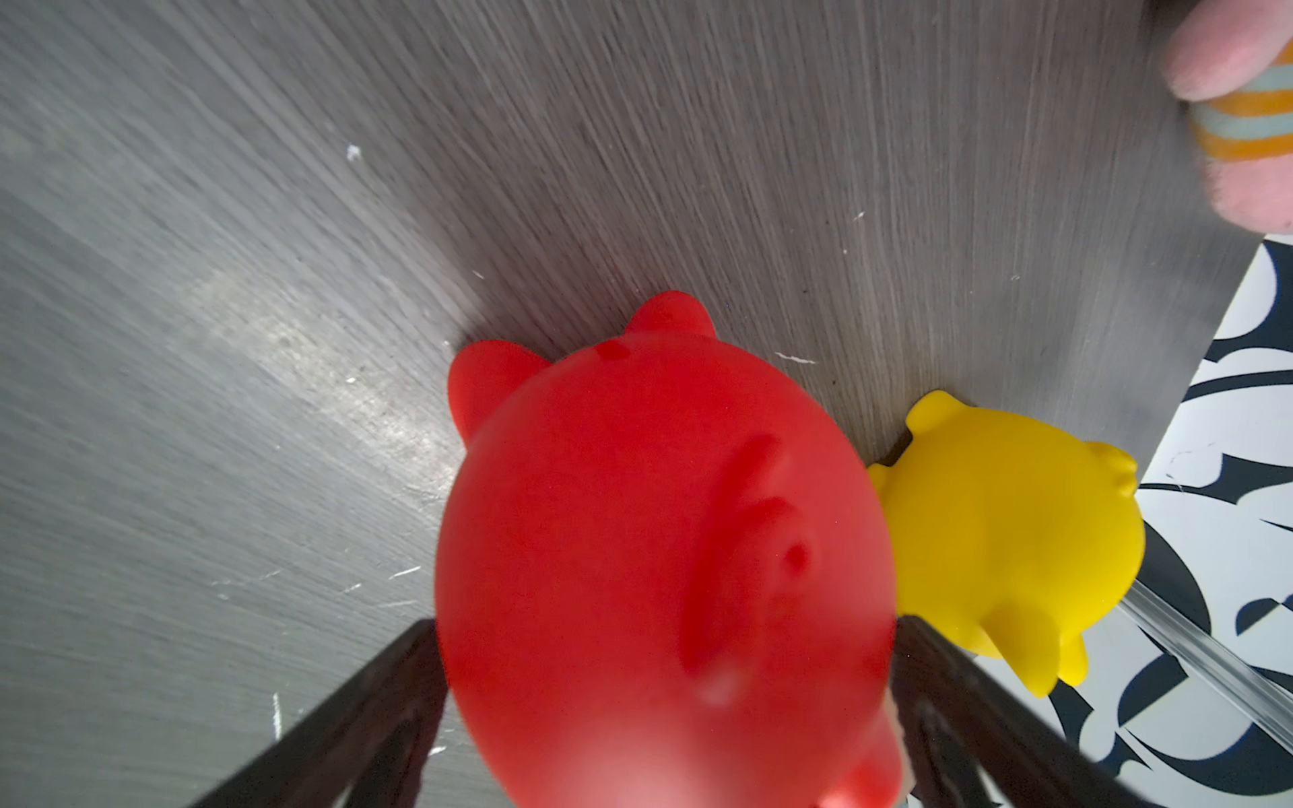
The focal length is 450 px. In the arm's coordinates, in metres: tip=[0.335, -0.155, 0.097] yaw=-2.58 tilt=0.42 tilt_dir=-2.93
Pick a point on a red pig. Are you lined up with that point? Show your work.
Red pig: pixel (667, 559)
Where the gripper would land: (565, 409)
Error right in the image ~ -0.001 m
Error up in the image ~ 0.034 m, after correcting for the viewing angle (in raw pixels, the point is below the landing spot)
Image right, in the arm's axes = (cos(yaw), sin(yaw)) = (cos(-2.58), sin(-2.58)) = (-0.846, -0.533)
Image up, in the arm's axes = (-sin(yaw), cos(yaw)) = (0.533, -0.846)
Move = error right * image right + error up * image up = -0.001 * (-0.846, -0.533) + 0.034 * (0.533, -0.846) = (0.019, -0.028) m
Goal = tip + move = (0.335, -0.155) + (0.019, -0.028) = (0.354, -0.183) m
Distance to move = sqrt(0.019**2 + (-0.028)**2) = 0.034 m
Lined up (within 0.02 m)? 0.034 >= 0.02, so no
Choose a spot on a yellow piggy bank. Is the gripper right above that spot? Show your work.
Yellow piggy bank: pixel (1017, 528)
Where the gripper would land: (565, 409)
Error right in the image ~ 0.166 m
Error up in the image ~ -0.059 m
Image right, in the arm's axes = (cos(yaw), sin(yaw)) = (cos(-2.58), sin(-2.58)) = (-0.846, -0.533)
Image up, in the arm's axes = (-sin(yaw), cos(yaw)) = (0.533, -0.846)
Move = error right * image right + error up * image up = 0.166 * (-0.846, -0.533) + (-0.059) * (0.533, -0.846) = (-0.172, -0.039) m
Goal = tip + move = (0.335, -0.155) + (-0.172, -0.039) = (0.163, -0.194) m
Distance to move = sqrt((-0.172)**2 + (-0.039)**2) = 0.176 m
Lined up (within 0.02 m)? 0.176 >= 0.02, so no
